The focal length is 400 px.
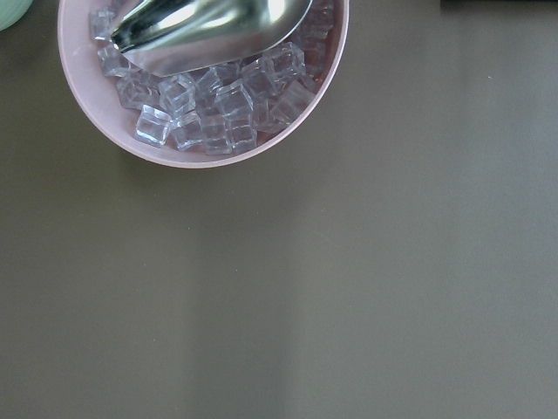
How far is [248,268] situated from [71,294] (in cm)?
16.8

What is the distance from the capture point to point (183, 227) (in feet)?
1.17

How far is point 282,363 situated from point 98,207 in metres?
0.21

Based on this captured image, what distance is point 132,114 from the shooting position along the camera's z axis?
1.009 feet

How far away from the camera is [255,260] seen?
348 mm

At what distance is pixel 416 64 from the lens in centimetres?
33.2

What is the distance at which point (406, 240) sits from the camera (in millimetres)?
333

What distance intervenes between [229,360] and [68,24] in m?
0.29

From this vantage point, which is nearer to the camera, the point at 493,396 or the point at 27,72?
the point at 493,396

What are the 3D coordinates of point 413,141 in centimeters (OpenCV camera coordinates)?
(10.7, -5.4, 33.2)

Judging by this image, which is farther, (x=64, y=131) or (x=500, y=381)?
(x=64, y=131)

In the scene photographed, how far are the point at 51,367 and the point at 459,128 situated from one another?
419 mm

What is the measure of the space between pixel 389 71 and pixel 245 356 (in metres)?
0.27

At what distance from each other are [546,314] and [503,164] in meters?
0.12

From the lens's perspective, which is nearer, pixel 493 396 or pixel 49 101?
pixel 493 396

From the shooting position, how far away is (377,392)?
0.34m

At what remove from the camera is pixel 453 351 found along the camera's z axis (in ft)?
1.07

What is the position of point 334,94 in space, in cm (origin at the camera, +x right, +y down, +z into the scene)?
(4.2, -9.5, 34.0)

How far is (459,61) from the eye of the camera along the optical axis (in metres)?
0.33

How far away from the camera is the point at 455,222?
1.076 ft

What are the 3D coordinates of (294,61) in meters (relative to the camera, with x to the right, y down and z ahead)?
(0.007, -0.105, 0.292)
